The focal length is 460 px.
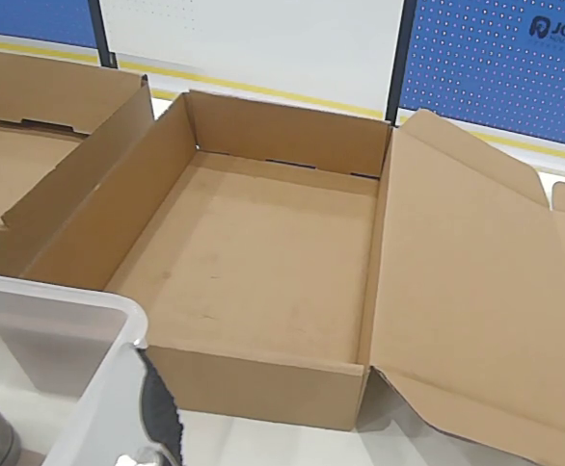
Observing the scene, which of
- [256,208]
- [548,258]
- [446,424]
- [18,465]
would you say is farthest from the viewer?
[256,208]

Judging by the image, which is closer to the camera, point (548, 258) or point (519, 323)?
point (519, 323)

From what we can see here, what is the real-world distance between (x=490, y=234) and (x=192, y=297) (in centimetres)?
26.0

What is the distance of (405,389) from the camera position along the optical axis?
0.767 feet

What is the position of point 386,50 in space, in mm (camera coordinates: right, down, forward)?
(494, -863, 2311)

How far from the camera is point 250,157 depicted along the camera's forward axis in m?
0.551

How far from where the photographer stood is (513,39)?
2.090m

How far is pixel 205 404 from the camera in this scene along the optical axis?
0.302 m

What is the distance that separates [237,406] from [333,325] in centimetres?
10.0

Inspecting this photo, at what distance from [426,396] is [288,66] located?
246.3 centimetres

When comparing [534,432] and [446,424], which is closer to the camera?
[446,424]

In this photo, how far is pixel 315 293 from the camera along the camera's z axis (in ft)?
1.272

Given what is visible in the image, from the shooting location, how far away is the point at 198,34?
2.574 metres

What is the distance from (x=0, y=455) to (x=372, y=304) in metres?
0.229

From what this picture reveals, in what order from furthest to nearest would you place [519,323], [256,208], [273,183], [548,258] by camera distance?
[273,183] → [256,208] → [548,258] → [519,323]

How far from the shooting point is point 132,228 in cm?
43.1

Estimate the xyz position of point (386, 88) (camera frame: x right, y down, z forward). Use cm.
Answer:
(51.9, -72.4, 241.2)

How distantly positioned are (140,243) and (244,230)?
0.088 meters

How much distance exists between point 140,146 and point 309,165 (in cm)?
17.6

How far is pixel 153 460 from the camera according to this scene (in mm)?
85

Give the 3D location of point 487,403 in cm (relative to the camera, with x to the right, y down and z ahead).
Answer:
(12.2, 10.1, 25.1)

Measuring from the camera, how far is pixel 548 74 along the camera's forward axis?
2.110 metres
